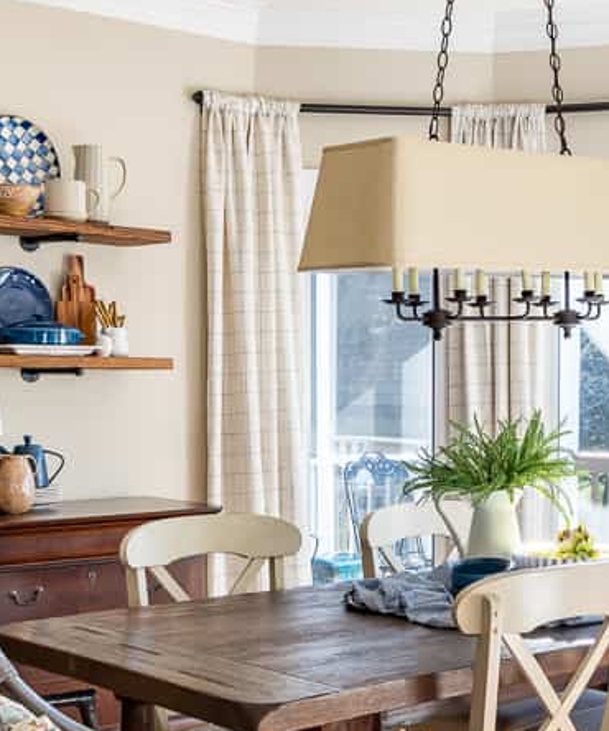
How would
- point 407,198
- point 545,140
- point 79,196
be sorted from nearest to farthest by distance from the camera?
point 407,198 → point 79,196 → point 545,140

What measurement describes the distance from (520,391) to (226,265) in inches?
50.4

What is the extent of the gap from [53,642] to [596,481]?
10.9 feet

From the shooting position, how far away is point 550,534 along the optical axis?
223 inches

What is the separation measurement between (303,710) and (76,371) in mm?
2744

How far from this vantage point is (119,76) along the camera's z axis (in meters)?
5.17

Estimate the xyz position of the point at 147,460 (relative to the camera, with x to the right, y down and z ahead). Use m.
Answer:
(-0.59, 0.36, 5.23)

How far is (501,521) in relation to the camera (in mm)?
3452

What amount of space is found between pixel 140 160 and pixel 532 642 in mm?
2881

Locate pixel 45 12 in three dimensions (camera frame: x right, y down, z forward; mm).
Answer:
(-912, -1240, 4982)

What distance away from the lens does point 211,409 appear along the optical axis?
5.30 metres

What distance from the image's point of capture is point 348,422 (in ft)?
18.9

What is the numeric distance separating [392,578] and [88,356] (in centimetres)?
171

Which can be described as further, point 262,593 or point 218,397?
point 218,397

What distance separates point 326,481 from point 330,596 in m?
2.18

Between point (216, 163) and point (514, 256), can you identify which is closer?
point (514, 256)

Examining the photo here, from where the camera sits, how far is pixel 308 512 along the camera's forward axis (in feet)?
18.6

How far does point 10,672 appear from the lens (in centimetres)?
226

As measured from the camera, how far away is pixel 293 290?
5478 millimetres

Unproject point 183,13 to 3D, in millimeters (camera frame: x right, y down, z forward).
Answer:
(-454, -1314, 5308)

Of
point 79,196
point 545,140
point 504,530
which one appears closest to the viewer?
point 504,530

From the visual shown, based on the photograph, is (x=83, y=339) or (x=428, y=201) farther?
(x=83, y=339)

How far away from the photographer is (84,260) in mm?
5077
